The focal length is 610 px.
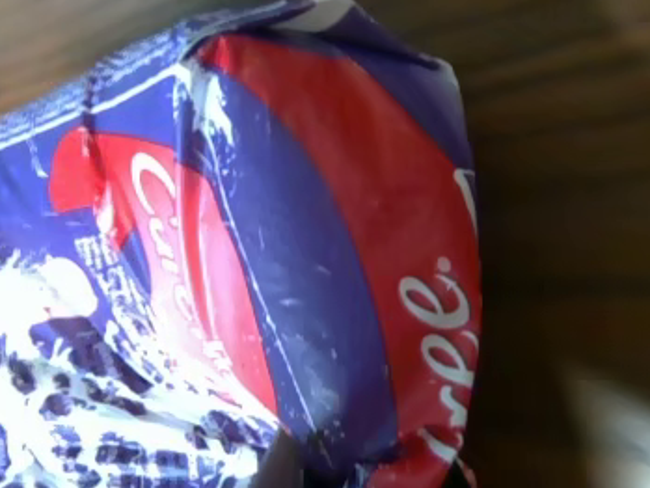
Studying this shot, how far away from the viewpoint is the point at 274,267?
0.071 meters

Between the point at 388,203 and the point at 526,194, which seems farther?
the point at 526,194

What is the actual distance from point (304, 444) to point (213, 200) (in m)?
0.031

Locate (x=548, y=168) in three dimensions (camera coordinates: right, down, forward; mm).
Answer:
(35, -12, 94)

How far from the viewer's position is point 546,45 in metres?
0.091

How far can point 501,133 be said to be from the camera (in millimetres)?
97

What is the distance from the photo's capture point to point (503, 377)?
0.103 metres

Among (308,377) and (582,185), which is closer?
(308,377)

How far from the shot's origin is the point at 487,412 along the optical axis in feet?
0.348

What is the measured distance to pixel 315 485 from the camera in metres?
0.072

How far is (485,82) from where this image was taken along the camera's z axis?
9.8cm

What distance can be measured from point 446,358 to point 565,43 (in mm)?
52

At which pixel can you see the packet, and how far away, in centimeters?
(218, 276), 7.6 centimeters

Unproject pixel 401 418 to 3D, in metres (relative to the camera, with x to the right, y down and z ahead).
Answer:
(0.009, 0.020, 0.069)

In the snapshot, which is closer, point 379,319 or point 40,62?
point 379,319

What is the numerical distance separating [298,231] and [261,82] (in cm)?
1.8

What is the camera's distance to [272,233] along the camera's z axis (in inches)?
2.78
